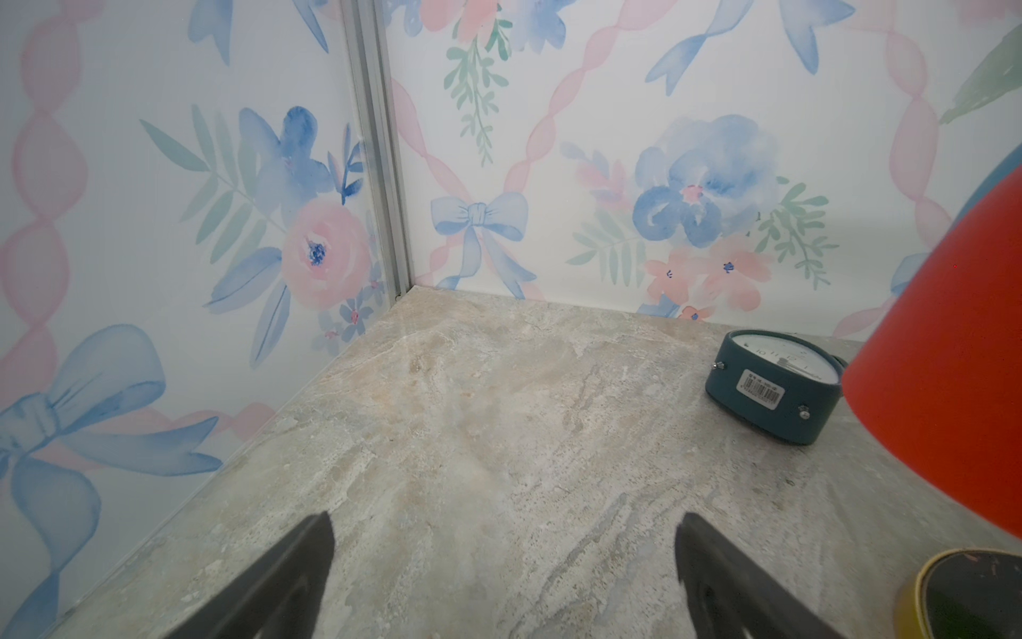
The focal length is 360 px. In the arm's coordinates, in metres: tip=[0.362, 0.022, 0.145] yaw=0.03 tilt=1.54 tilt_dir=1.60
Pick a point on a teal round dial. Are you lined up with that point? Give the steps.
Teal round dial: pixel (774, 384)
Spot straight below the gripper: below the picture
Gap right in the picture ≈ 0.215 m
Gap up in the picture ≈ 0.165 m
Picture right, in the arm's axes = (cos(yaw), sin(yaw)) = (cos(0.03), sin(0.03)) = (1.000, 0.030)
Picture up, in the arm's axes = (-sin(yaw), cos(yaw)) = (-0.030, 1.000)
Move = gap right · picture right + gap up · picture up = 0.215 · (1.000, 0.030) + 0.165 · (-0.030, 1.000) = (0.210, 0.171) m
Goal = tip + move = (0.362, 0.022) + (0.210, 0.171) = (0.572, 0.193) m
Distance to move = √(0.210² + 0.171²) = 0.271 m
Lined up (within 0.02 m)? 0.271 ≥ 0.02, so no
